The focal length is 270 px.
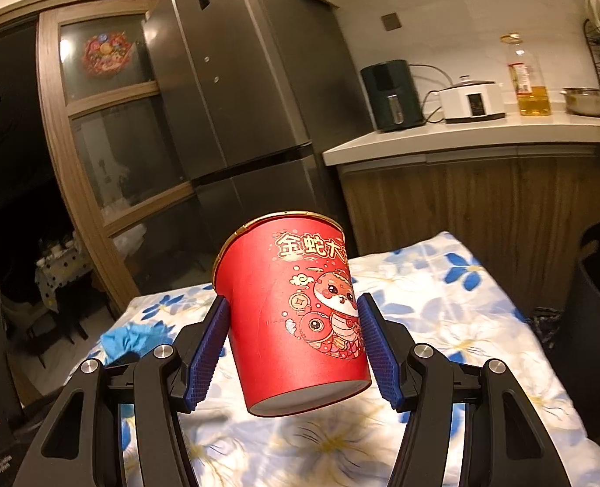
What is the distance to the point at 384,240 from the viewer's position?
92.7 cm

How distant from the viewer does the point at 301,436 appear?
196mm

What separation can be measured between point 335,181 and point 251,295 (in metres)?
0.875

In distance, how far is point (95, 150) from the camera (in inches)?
35.34

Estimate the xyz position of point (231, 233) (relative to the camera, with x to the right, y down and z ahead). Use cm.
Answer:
(-31.6, -4.8, 121.2)

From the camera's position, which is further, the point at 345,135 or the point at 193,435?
the point at 345,135

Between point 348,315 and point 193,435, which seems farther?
point 193,435

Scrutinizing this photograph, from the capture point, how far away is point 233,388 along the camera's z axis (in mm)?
271

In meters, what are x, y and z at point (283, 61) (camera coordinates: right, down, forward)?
(-0.051, -0.587, 0.713)

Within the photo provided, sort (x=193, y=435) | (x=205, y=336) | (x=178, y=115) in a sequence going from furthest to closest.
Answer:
(x=178, y=115) > (x=193, y=435) > (x=205, y=336)

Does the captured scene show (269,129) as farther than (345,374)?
Yes

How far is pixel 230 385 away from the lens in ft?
0.907

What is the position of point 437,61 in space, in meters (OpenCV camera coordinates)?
(0.641, -0.828, 0.892)

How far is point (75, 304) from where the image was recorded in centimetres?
191.5

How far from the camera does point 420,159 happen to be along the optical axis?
2.343ft

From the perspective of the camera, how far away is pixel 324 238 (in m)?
0.124

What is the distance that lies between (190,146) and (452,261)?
1.133m

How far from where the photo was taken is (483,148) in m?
0.582

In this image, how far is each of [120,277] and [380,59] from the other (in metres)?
1.610

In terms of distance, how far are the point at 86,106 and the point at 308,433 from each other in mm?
1388

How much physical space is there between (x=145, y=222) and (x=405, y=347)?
1324 millimetres

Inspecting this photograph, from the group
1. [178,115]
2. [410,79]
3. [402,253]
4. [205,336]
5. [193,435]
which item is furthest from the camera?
[178,115]

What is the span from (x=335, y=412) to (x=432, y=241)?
369mm
